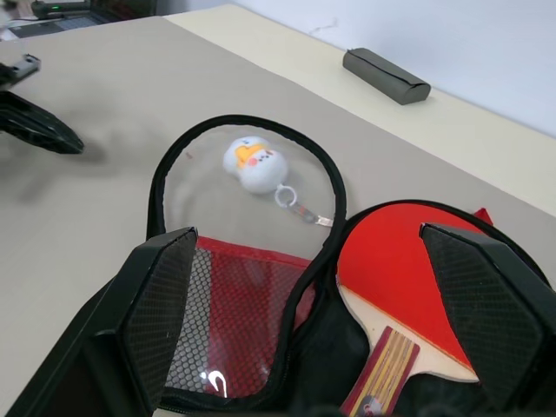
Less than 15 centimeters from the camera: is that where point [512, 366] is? Yes.
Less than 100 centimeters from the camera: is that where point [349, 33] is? Yes.
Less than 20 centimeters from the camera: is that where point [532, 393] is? Yes.
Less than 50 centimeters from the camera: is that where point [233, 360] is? Yes.
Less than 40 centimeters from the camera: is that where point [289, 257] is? Yes.
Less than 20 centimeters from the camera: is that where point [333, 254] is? No.
